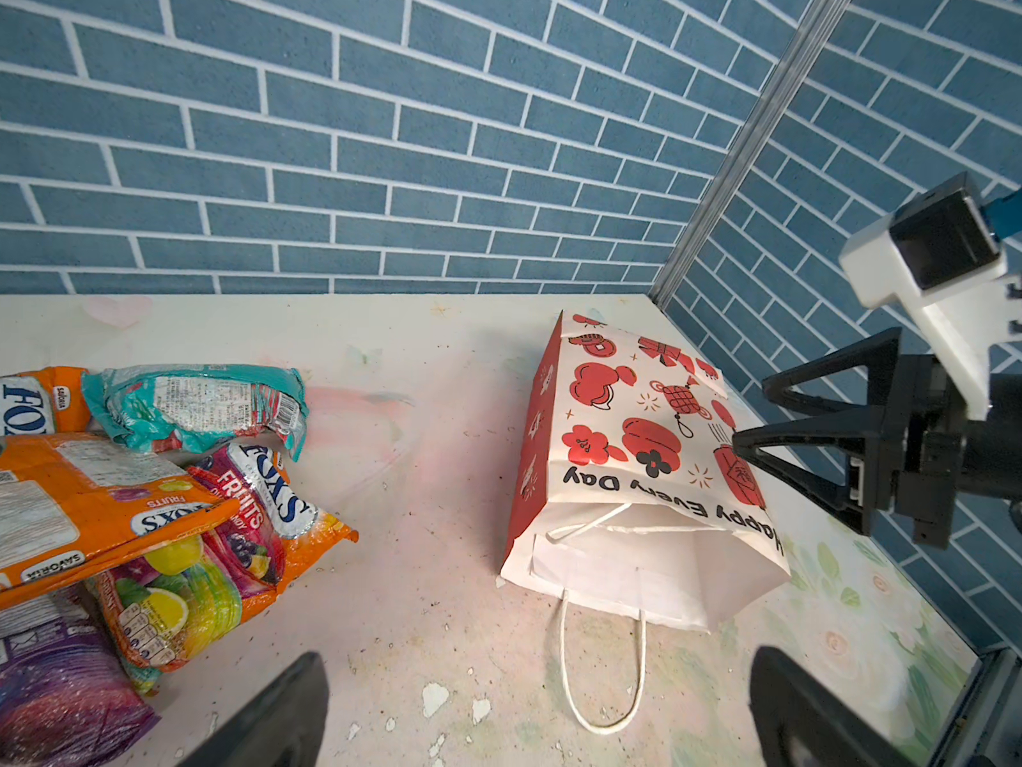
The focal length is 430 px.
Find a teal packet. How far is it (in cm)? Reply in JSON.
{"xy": [158, 409], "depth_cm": 30.6}
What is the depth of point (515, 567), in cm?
37.6
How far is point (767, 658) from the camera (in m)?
0.09
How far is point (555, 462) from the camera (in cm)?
31.3
